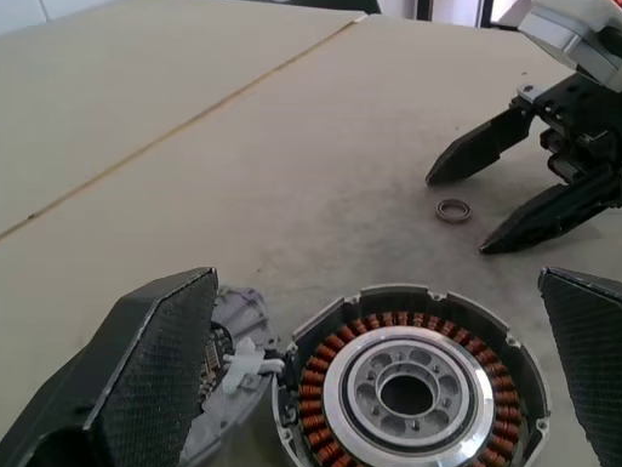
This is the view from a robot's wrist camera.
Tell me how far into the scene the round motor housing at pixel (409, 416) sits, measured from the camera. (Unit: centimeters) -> 15.1
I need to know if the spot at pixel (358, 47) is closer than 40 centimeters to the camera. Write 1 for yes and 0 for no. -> 0
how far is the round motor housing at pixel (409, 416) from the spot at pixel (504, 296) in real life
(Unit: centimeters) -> 9.6
